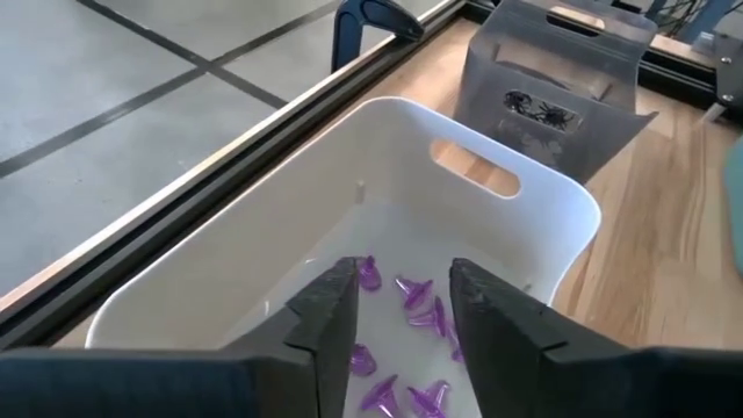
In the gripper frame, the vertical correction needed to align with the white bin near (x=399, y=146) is 0.013 m up.
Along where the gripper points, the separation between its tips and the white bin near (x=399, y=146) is 0.141 m.
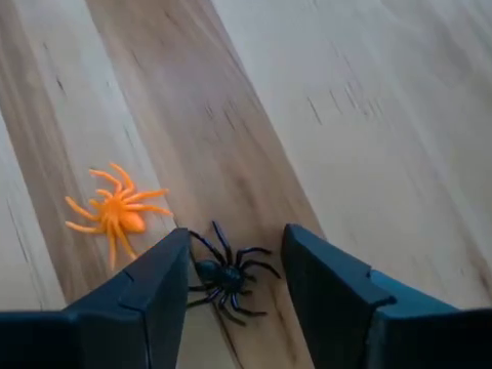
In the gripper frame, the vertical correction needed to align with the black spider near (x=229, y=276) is 0.007 m down.
